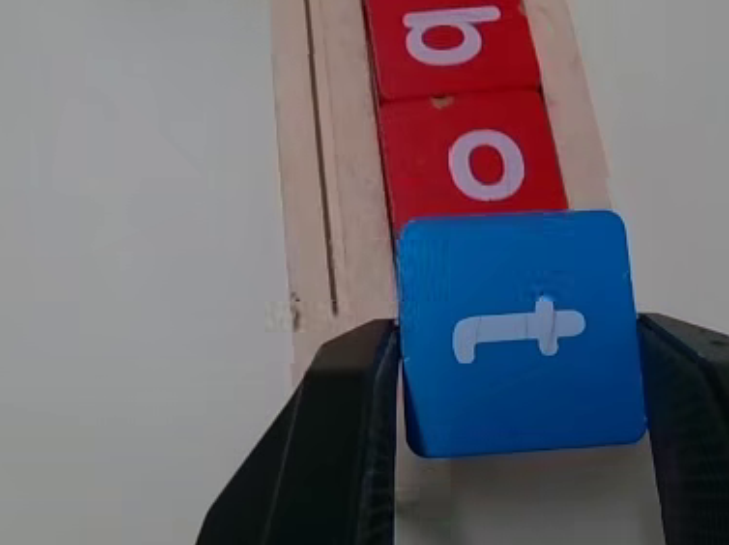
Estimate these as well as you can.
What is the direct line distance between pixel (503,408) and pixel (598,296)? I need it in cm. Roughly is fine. Around 2 centimetres, point to point.
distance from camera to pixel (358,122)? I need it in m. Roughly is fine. Approximately 0.14 metres.
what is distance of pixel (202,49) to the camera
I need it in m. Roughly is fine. Roughly 0.16 metres.
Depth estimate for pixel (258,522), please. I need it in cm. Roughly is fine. About 7 centimetres from the camera.
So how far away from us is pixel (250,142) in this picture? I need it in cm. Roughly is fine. Pixel (250,142) sits about 16 centimetres away.
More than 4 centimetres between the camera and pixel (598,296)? Yes
